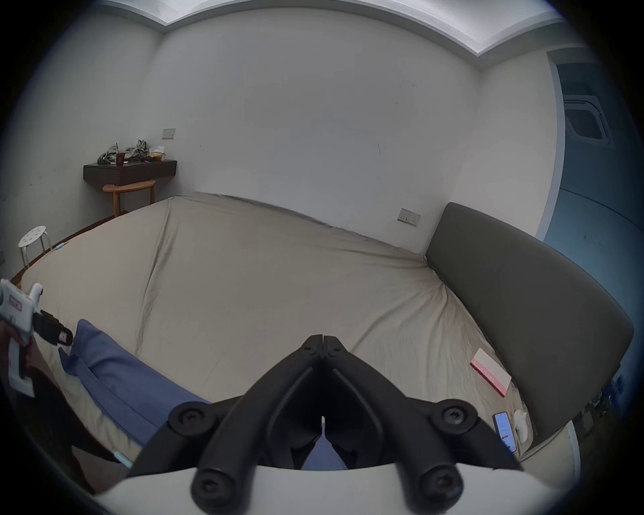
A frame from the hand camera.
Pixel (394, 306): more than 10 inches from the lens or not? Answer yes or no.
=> Yes
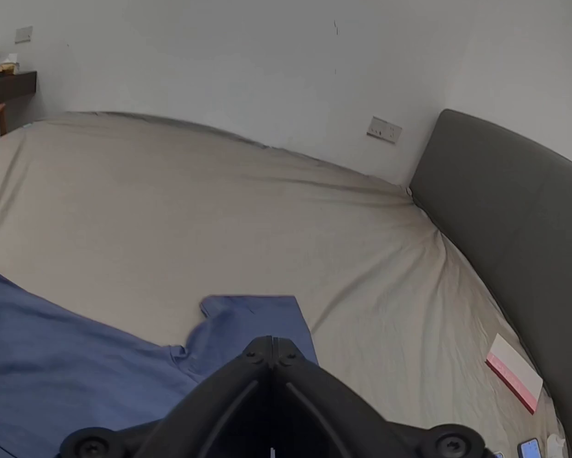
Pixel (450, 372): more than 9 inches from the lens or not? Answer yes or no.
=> Yes
